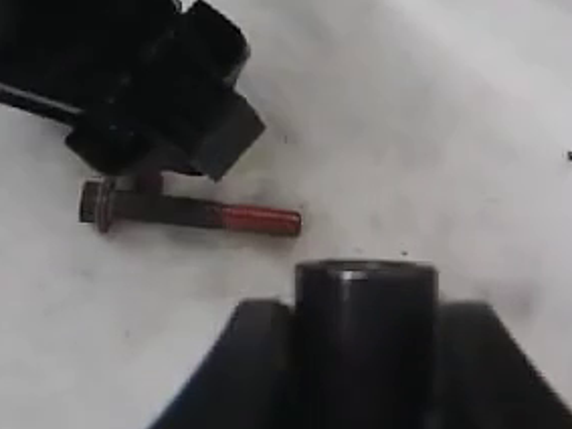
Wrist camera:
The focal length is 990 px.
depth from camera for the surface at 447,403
4.2 inches.
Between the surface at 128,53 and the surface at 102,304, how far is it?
4.5 inches.
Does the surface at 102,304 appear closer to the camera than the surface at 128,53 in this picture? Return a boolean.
False
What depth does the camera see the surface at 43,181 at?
14.2 inches.
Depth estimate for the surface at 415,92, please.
14.5 inches.
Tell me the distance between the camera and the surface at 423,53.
14.7 inches.
